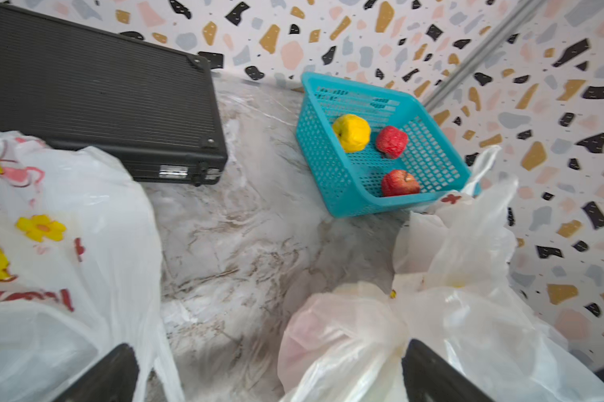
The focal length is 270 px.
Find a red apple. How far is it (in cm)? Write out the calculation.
Position in the image: (400, 183)
Opposite edges: (381, 184), (416, 180)
Apparent span = sqrt((416 - 381)^2 + (184 - 180)^2) = 35 px
Physical span: about 6.4 cm
Depth = focal length * physical span / apparent span = 270 * 6.4 / 35 = 49.4 cm
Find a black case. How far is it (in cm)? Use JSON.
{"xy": [24, 71], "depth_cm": 28.3}
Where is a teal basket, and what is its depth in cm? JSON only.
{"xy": [350, 175], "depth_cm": 36.7}
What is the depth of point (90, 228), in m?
0.219
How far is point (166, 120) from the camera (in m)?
0.335
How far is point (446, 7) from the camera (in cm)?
57.2
